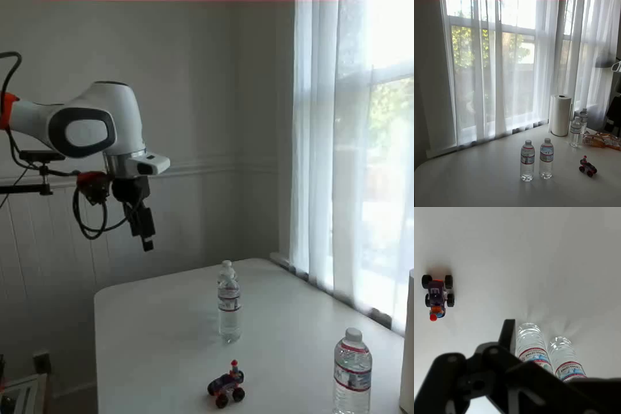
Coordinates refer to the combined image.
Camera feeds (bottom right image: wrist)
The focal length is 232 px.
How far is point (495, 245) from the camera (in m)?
0.455
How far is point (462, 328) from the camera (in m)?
0.529
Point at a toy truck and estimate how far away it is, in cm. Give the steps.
Position in the image: (436, 292)
Endpoints: (436, 279), (440, 317)
Span in the image = sqrt((440 - 436)**2 + (317 - 279)**2) = 38 px
Real span ~ 7.3 cm
Distance from the camera = focal length * real span / span in the image = 232 * 7.3 / 38 = 44.6 cm
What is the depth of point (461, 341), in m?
0.544
